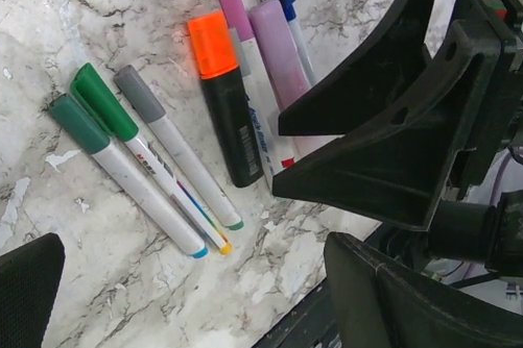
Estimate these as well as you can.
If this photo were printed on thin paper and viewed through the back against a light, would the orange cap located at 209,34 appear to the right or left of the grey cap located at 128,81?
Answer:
left
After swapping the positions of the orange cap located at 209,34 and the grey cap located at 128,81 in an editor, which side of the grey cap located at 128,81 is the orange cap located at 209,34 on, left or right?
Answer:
left
